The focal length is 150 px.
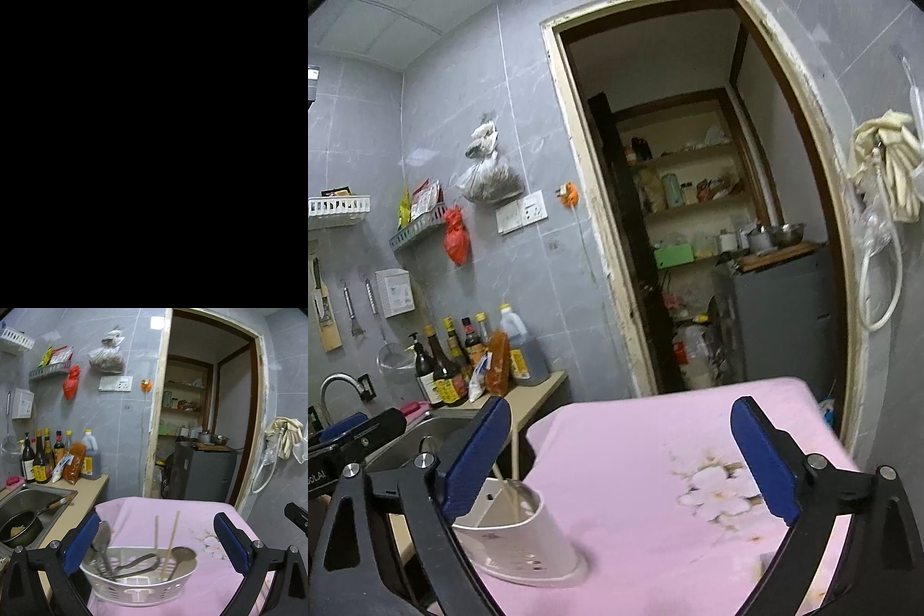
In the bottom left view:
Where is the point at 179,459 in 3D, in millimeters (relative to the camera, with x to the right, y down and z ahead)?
(261, -22, 1487)

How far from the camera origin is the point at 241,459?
37.86 inches

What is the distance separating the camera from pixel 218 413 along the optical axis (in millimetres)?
1737

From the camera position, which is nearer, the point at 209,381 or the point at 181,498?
the point at 181,498

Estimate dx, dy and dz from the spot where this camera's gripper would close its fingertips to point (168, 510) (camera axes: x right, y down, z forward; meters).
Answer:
(0.050, 0.129, 0.376)

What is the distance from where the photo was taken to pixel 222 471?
49.60 inches

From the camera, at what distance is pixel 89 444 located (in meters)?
0.673

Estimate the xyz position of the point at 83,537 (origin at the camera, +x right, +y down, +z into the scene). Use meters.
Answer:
(-0.047, 0.049, 0.079)

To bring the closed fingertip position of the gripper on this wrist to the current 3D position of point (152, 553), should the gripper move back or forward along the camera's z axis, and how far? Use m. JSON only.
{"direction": "forward", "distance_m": 0.089}

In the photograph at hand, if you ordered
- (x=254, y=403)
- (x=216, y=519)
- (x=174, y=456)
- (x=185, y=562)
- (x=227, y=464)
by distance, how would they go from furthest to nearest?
(x=174, y=456) > (x=227, y=464) > (x=254, y=403) > (x=185, y=562) > (x=216, y=519)

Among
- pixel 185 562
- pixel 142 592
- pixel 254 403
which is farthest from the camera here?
pixel 254 403

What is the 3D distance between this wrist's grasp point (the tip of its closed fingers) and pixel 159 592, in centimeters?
16.7

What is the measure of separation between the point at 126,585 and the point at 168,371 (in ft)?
7.553

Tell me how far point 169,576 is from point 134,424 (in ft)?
2.241

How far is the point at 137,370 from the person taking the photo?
0.656m

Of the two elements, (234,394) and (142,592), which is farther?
(234,394)

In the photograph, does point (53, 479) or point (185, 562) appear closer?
point (185, 562)

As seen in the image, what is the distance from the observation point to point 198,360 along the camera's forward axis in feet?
5.548

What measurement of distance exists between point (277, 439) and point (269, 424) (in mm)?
138

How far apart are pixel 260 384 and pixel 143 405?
0.840 m

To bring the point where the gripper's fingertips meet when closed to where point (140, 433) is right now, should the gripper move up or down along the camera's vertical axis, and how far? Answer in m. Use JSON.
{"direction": "up", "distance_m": 0.198}

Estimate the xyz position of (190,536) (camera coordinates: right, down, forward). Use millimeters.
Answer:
(117, 233, 407)

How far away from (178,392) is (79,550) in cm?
222.1

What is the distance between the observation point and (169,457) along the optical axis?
1.822m

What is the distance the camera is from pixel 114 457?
2.557 ft

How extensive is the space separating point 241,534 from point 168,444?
6.844ft

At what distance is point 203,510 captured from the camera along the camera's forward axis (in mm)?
531
